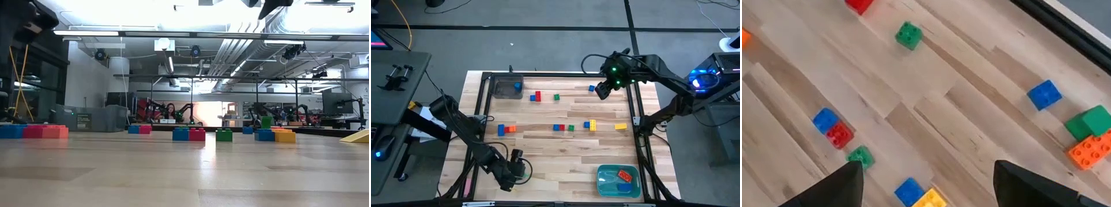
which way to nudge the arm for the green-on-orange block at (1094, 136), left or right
right
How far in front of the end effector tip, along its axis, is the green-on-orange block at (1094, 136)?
about 25.1 centimeters
